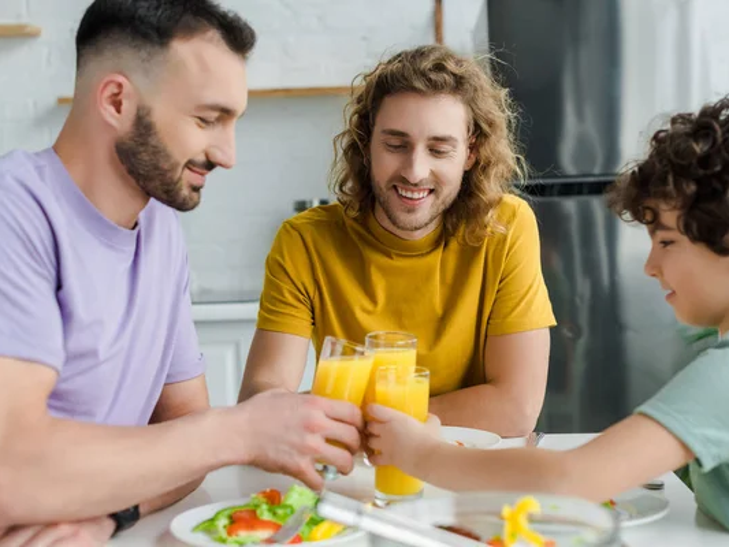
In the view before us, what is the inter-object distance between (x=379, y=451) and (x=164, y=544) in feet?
0.93

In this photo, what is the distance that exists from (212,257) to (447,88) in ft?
6.40

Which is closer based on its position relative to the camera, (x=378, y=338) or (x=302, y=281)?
(x=378, y=338)

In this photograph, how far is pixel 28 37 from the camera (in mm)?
3653

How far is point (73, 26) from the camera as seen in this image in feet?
12.0

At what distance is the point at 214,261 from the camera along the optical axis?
3683 mm

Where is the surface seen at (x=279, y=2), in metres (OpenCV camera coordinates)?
(-0.32, -1.03, 3.62)

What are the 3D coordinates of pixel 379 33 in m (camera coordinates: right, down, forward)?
(0.06, -0.91, 3.63)

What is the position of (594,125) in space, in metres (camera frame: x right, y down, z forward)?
(0.68, -0.44, 2.83)

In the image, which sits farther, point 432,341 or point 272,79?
point 272,79

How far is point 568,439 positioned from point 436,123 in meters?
0.69

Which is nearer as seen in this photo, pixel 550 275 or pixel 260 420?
pixel 260 420

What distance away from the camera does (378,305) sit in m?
1.93

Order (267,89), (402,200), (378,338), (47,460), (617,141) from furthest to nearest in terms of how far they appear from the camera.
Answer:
(267,89)
(617,141)
(402,200)
(378,338)
(47,460)

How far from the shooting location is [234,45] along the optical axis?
4.25ft

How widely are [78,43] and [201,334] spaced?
6.33ft

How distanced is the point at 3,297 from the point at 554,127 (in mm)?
2056

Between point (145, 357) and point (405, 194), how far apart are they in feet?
2.32

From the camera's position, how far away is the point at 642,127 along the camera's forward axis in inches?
111

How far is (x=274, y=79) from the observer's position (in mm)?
3668

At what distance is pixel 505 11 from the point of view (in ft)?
9.30

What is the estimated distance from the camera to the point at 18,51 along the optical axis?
365cm

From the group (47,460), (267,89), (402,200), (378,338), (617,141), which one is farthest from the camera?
(267,89)
